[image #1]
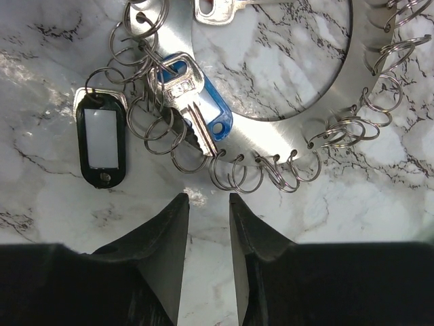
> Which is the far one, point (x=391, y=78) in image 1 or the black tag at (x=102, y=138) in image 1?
Point (x=391, y=78) in image 1 is further away.
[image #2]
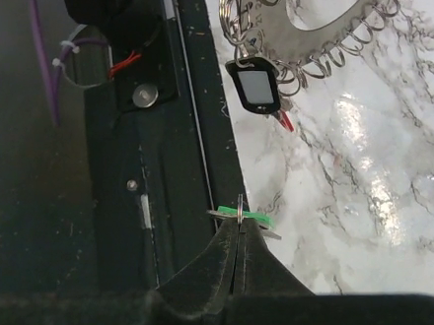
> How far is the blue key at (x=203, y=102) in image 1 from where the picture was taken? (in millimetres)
Around 132 millimetres.
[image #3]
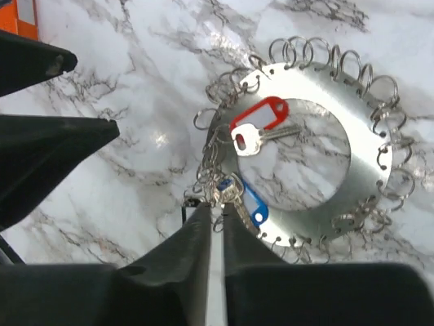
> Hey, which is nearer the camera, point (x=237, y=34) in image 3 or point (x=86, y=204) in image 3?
Point (x=237, y=34) in image 3 sits closer.
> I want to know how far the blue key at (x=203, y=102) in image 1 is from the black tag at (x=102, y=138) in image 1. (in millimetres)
They're about 53 millimetres apart.
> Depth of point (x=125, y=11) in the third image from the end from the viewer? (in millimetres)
Depth: 115 millimetres.
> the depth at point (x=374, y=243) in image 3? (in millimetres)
224 millimetres from the camera.
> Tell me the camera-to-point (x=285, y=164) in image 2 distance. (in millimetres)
About 368 millimetres.
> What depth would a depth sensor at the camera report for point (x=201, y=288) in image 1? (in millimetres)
I'd estimate 190 millimetres.
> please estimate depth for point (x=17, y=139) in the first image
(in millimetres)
Estimated at 124 millimetres.
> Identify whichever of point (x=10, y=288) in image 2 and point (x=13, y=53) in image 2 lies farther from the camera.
Point (x=13, y=53) in image 2 sits farther back.
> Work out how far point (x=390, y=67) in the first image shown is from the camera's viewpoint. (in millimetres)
Depth: 158 millimetres.
